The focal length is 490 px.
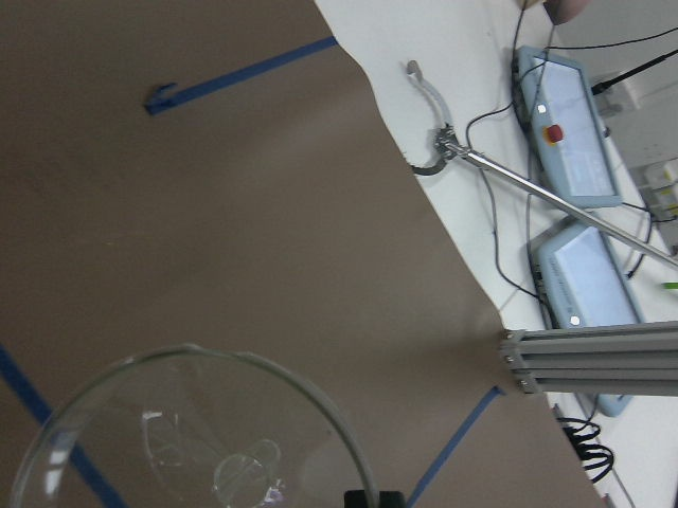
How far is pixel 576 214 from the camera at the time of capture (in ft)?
2.713

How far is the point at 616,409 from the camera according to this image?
0.779 metres

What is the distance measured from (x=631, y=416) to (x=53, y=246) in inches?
36.59

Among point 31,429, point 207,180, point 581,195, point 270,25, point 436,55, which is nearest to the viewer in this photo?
point 31,429

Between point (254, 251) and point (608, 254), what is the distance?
0.727 meters

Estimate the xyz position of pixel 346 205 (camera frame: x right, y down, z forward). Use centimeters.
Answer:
(0.8, -4.8, 47.1)

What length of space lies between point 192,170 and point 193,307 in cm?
10.9

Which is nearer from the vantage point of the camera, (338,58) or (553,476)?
(338,58)

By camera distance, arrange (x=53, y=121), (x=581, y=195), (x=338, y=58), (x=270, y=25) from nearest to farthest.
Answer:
(x=53, y=121) → (x=270, y=25) → (x=338, y=58) → (x=581, y=195)

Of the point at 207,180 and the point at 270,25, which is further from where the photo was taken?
the point at 270,25

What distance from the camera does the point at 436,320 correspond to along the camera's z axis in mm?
507

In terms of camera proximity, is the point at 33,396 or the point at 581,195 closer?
the point at 33,396

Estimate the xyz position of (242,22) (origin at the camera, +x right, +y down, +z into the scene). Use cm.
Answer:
(-8.8, -21.1, 44.4)

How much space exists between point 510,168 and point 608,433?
1.532 ft

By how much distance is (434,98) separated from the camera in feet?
2.411

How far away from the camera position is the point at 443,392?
492 mm

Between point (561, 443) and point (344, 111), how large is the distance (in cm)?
45.4

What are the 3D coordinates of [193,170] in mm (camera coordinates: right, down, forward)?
(-116, -68, 390)

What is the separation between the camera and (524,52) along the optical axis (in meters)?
0.866

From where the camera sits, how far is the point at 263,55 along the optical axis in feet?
1.480

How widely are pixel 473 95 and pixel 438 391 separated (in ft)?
1.702

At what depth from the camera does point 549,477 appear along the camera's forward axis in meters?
0.556

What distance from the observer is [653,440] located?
0.882m
